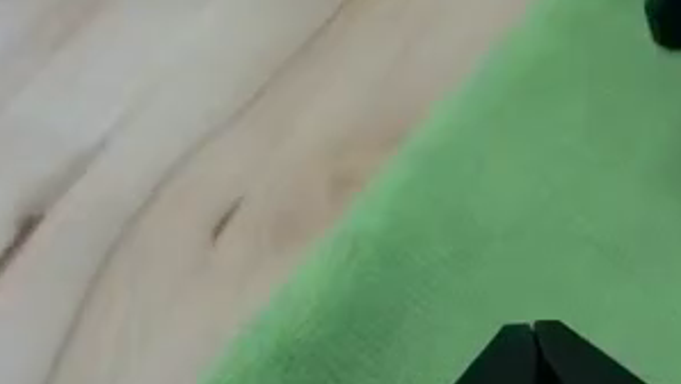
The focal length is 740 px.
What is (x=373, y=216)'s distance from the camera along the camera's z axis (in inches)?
6.31

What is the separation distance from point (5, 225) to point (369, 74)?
0.090 metres

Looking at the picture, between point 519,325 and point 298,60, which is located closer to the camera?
point 519,325

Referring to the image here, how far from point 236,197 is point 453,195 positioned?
47mm

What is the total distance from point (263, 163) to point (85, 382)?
0.060 m

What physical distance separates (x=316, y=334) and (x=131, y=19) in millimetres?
112

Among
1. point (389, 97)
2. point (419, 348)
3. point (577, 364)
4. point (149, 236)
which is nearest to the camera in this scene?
point (577, 364)

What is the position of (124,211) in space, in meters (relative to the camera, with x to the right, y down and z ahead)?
(-0.044, 0.004, 0.164)

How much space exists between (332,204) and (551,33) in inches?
3.40

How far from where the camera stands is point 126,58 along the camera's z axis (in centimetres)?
19.9

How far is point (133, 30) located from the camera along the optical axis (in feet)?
0.678

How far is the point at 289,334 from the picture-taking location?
141 mm

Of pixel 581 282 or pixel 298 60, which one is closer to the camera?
pixel 581 282

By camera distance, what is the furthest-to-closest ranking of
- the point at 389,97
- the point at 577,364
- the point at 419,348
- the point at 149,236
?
the point at 389,97 > the point at 149,236 > the point at 419,348 > the point at 577,364

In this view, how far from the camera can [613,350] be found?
0.136m

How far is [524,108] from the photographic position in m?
0.183

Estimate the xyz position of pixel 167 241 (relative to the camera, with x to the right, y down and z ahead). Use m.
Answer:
(-0.034, 0.010, 0.158)

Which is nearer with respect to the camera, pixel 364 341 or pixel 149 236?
pixel 364 341

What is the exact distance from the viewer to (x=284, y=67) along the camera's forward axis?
0.643 feet

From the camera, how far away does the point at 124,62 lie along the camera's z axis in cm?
19.7

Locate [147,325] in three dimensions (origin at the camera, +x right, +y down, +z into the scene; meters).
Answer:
(-0.035, 0.025, 0.145)

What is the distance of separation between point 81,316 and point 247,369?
34 mm

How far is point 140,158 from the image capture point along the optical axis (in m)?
0.175
